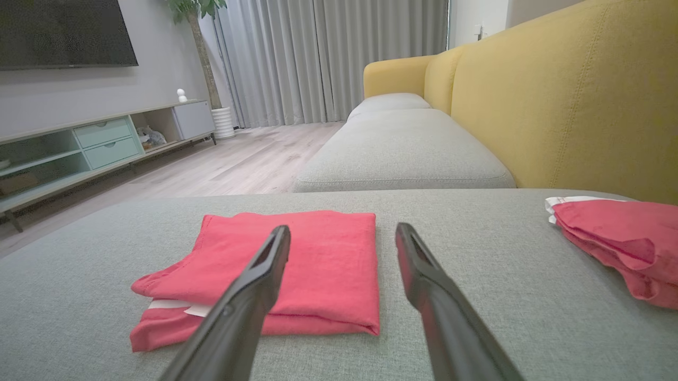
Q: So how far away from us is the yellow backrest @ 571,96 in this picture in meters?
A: 0.46 m
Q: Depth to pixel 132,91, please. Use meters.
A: 2.31 m
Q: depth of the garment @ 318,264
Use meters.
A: 0.23 m
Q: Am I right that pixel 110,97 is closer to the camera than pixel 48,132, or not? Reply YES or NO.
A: NO
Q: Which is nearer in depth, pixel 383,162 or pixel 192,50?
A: pixel 383,162
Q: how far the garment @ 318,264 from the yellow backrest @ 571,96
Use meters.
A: 0.56 m
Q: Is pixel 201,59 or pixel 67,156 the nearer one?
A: pixel 67,156
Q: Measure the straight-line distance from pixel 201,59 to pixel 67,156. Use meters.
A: 1.98 m
